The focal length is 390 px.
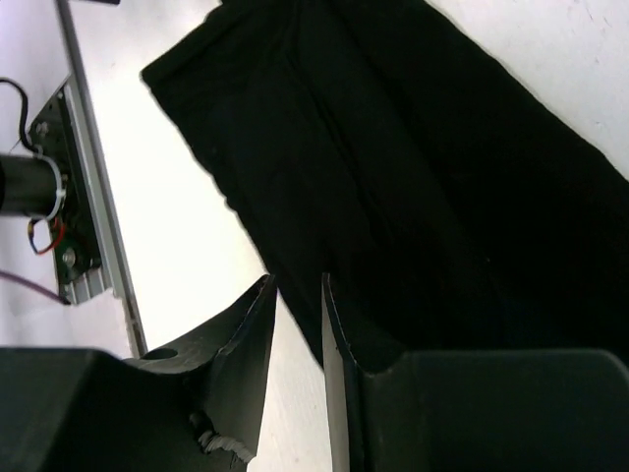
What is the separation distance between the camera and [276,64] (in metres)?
0.22

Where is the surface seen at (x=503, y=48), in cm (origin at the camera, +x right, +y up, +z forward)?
(8.9, 9.1, 17.9)

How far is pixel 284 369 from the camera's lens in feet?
0.84

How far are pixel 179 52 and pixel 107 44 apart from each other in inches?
6.68

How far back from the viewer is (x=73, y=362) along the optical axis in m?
0.03

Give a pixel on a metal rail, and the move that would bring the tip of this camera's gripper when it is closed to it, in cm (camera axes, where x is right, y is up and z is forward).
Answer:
(93, 197), offset (-21.6, 6.1, 23.4)

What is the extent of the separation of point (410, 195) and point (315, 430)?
0.16 metres

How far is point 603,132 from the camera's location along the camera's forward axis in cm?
16.0

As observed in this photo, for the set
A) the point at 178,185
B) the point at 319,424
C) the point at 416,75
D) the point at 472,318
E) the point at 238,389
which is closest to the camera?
the point at 238,389

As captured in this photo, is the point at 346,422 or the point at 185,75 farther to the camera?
the point at 185,75

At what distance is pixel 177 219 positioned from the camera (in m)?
0.32

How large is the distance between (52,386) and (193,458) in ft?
0.13

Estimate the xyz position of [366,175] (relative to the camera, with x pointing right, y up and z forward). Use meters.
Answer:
(0.026, 0.033, 0.192)

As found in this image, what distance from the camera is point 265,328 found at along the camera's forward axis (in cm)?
12.4

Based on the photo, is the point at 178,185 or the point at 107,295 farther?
the point at 107,295

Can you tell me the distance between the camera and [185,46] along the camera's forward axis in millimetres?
251

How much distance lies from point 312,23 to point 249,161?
0.263 feet

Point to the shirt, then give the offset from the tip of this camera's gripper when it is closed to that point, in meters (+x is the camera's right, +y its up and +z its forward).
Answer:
(413, 177), offset (0.051, 0.046, 0.027)

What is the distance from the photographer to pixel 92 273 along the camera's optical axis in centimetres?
39.0
